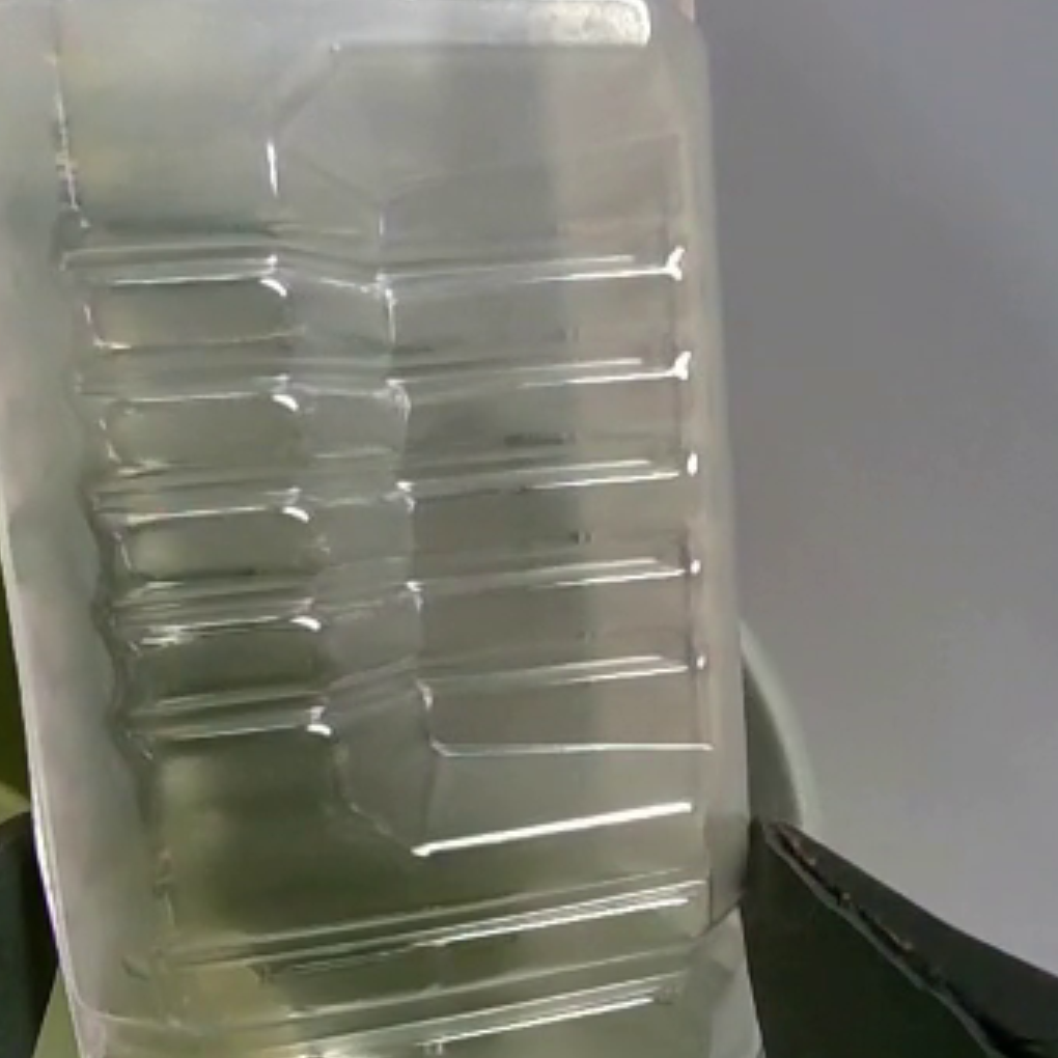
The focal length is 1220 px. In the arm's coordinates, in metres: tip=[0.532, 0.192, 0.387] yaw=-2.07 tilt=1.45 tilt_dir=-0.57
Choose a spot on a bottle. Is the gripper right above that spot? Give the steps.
Bottle: pixel (334, 228)
Spot straight below the gripper: (403, 848)
Offset right in the image ≈ -0.033 m
Offset up in the image ≈ 0.048 m
Image right, in the arm's axes = (cos(yaw), sin(yaw)) = (cos(-2.07), sin(-2.07)) = (-0.479, -0.878)
Image up, in the arm's axes = (-sin(yaw), cos(yaw)) = (0.878, -0.479)
Move = offset right × image right + offset up × image up = -0.033 × (-0.479, -0.878) + 0.048 × (0.878, -0.479) = (0.058, 0.006) m
Target = tip + move = (0.532, 0.192) + (0.058, 0.006) = (0.590, 0.198) m
Distance to move = √(0.058² + 0.006²) = 0.058 m
Lined up (within 0.02 m)? 0.058 ≥ 0.02, so no
